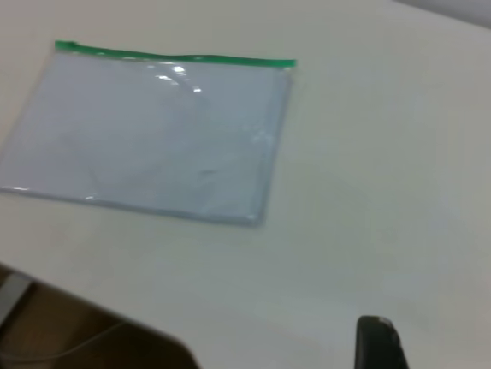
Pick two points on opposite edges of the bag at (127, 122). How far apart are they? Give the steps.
Real size ≈ 30.8 cm
Endpoints: (24, 108), (277, 144)
Size in pixels = √((277 - 24)² + (144 - 108)²) = 256 px
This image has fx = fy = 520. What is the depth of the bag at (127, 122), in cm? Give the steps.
Distance from the camera = focal length × real size / size in pixels = 520 × 30.8 / 256 = 62.6 cm
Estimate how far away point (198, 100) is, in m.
0.643
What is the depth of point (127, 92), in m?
0.647
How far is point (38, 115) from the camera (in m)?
0.628
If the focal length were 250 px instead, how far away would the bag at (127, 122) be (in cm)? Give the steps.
Distance from the camera = focal length × real size / size in pixels = 250 × 30.8 / 256 = 30.1 cm
